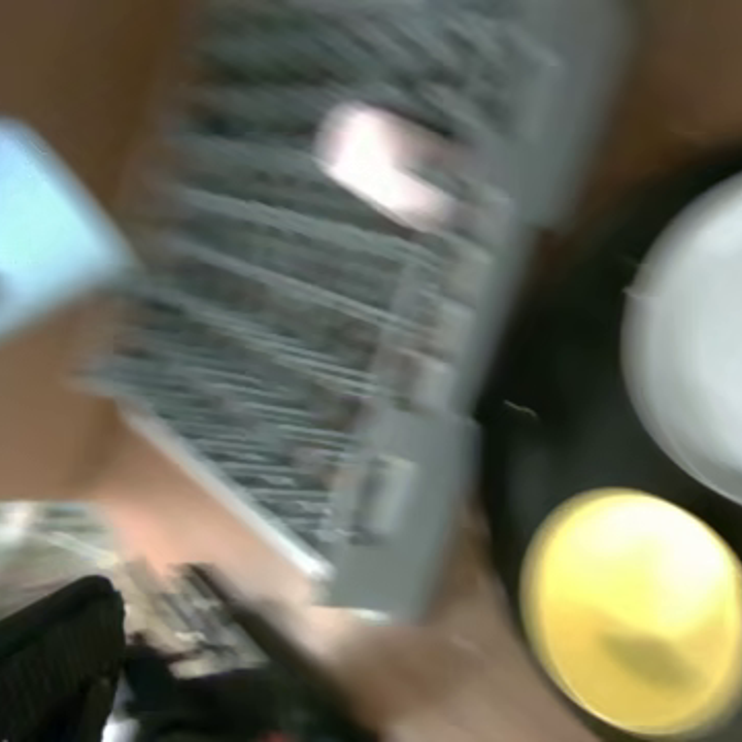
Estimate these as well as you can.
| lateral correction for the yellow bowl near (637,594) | right |
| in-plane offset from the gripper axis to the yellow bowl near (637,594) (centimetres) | right by 11.7, down by 21.3 |
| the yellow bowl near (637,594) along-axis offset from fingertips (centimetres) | 23.2 |
